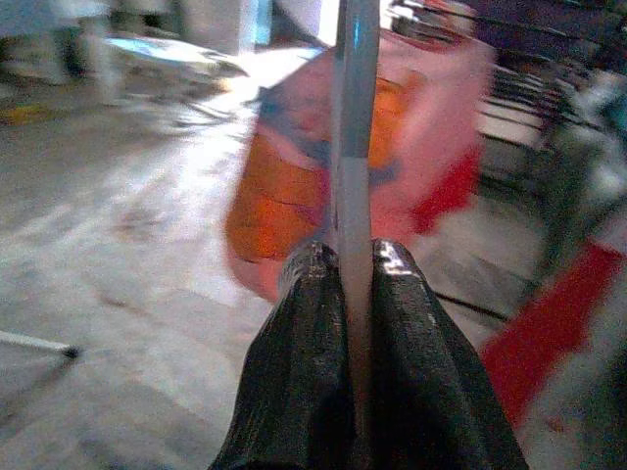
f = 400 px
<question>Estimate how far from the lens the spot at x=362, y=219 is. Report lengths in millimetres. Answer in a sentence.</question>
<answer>The spot at x=362, y=219 has a depth from the camera of 81 mm.</answer>
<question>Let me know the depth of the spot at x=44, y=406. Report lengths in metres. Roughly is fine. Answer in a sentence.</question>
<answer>The spot at x=44, y=406 lies at roughly 0.82 m from the camera.</answer>
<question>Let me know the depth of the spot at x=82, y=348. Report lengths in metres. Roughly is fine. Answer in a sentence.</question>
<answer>From the viewpoint of this photo, the spot at x=82, y=348 is 0.90 m away.</answer>
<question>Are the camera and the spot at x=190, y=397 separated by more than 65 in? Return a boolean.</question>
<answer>false</answer>
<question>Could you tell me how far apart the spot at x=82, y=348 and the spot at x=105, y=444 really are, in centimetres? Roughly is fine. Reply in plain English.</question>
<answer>Straight-line distance, the spot at x=82, y=348 to the spot at x=105, y=444: 23 cm.</answer>
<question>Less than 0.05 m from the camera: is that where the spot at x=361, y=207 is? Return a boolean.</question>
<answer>false</answer>
